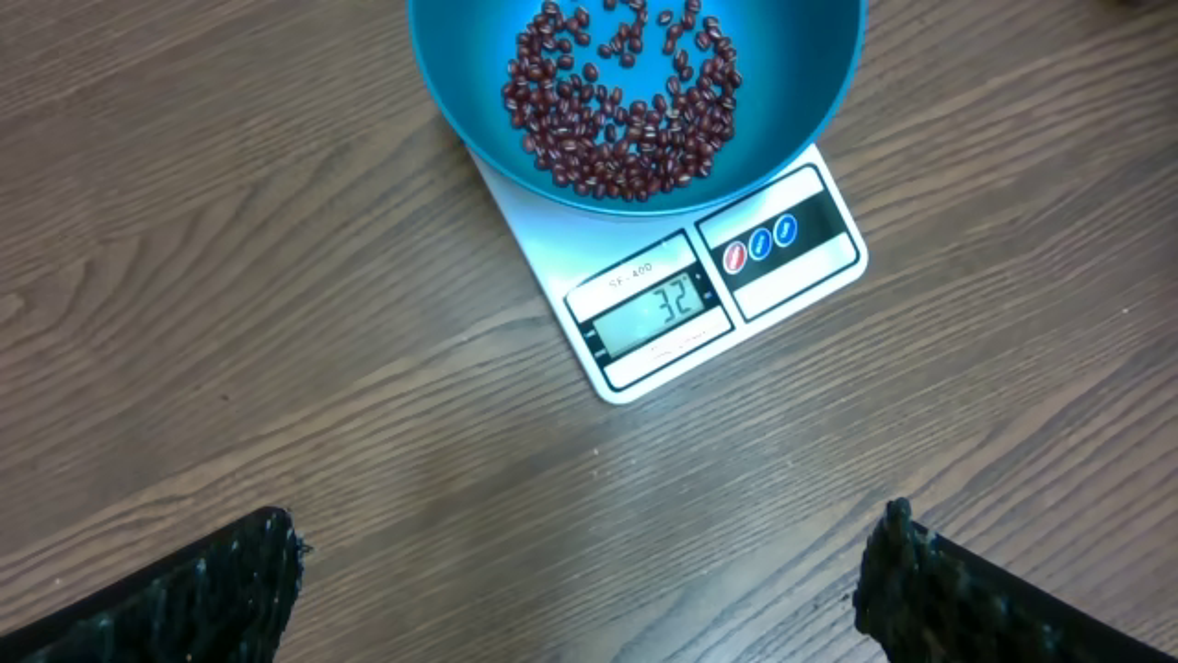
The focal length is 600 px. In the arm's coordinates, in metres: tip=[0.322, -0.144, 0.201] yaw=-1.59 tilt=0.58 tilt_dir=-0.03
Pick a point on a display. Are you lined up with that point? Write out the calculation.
Display: at (648, 306)
Going straight down, the gripper lands at: (584, 450)
Gap right in the picture ≈ 0.030 m
Gap up in the picture ≈ 0.071 m
Picture right, in the arm's axes = (cos(yaw), sin(yaw)) = (cos(-1.59), sin(-1.59)) = (-0.019, -1.000)
Picture up, in the arm's axes = (-sin(yaw), cos(yaw)) = (1.000, -0.019)
Move = gap right × picture right + gap up × picture up = 0.030 × (-0.019, -1.000) + 0.071 × (1.000, -0.019) = (0.070, -0.031) m
New position = tip + move = (0.322, -0.144) + (0.070, -0.031) = (0.392, -0.175) m
Length of the move = √(0.070² + (-0.031)²) = 0.077 m
Lined up (within 0.02 m)? 0.077 ≥ 0.02, so no
